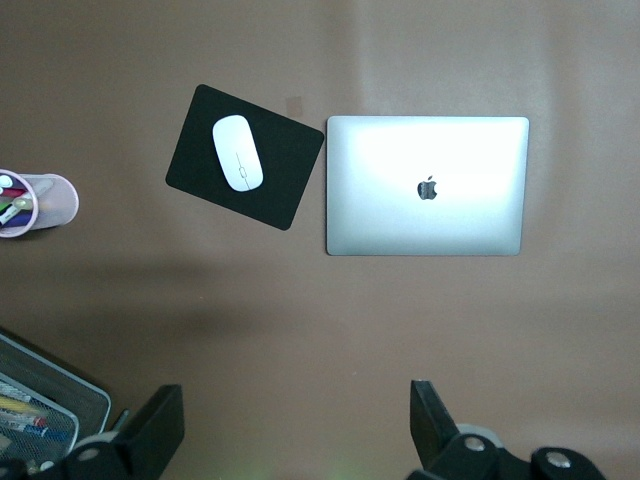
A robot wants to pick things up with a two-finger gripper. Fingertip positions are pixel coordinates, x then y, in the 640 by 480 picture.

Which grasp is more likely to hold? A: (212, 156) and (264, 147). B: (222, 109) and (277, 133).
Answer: A

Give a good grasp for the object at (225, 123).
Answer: [[216, 161], [263, 148]]

